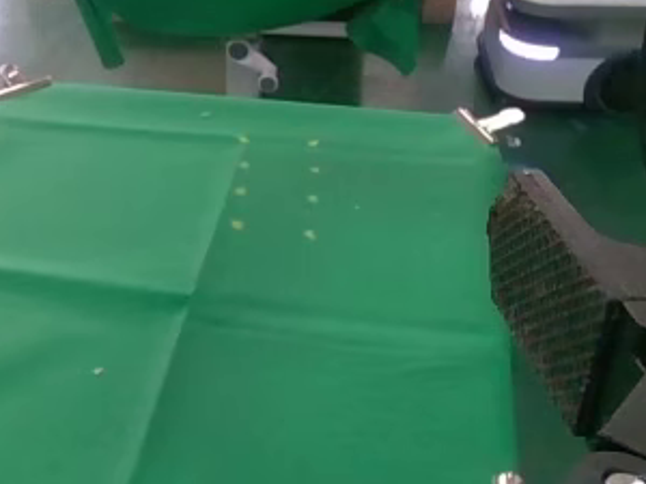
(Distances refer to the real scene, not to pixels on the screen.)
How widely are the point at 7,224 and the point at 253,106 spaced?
351 mm

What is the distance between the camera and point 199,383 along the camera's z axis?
0.756 m

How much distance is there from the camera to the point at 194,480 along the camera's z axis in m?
0.684

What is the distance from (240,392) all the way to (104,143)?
1.233 ft

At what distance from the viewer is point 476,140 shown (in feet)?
3.621

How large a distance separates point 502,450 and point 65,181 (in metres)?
0.485

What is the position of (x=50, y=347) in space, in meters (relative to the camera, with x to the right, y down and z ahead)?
(-0.225, 0.089, 0.759)

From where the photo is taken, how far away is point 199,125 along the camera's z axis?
1060mm

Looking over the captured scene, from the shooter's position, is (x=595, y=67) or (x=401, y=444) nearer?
(x=401, y=444)

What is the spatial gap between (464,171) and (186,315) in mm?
383

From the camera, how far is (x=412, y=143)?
42.57 inches

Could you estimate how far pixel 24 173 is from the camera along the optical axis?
0.938 meters

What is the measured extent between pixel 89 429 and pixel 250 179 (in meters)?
0.366

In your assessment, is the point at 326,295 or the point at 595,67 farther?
the point at 595,67

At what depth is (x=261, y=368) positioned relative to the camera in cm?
78.1

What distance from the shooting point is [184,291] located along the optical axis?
837mm

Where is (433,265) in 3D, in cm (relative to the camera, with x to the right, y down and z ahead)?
(9.8, 2.0, 91.6)

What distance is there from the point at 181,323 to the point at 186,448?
5.15 inches

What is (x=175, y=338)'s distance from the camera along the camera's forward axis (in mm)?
791

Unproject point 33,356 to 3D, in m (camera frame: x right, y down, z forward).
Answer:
(-0.237, 0.095, 0.750)
